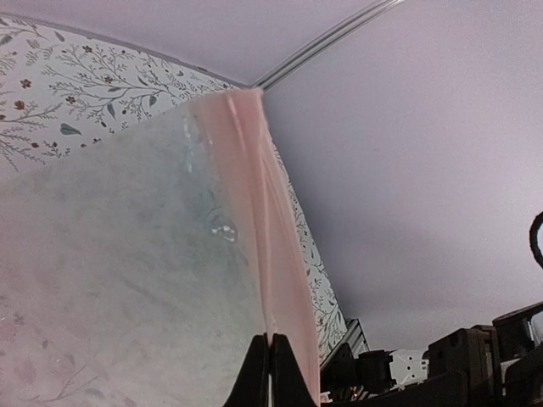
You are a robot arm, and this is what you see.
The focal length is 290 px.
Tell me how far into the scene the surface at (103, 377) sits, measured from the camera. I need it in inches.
9.1 in
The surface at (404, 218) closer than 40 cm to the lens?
nope
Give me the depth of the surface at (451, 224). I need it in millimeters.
588 mm
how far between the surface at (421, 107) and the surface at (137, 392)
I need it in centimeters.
76.6 cm
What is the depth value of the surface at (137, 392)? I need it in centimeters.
25.2 cm
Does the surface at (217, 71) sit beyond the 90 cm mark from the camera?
nope
